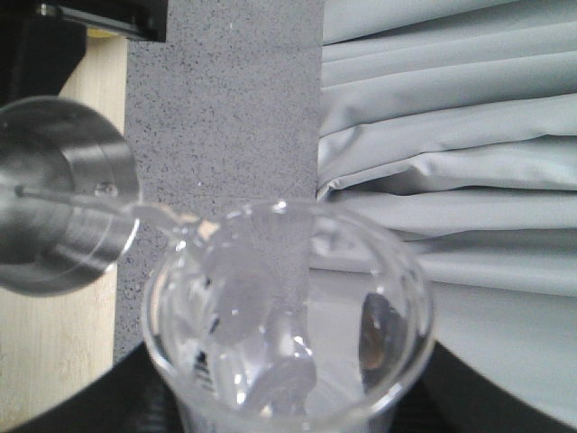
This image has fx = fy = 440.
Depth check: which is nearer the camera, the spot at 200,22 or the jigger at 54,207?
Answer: The jigger at 54,207.
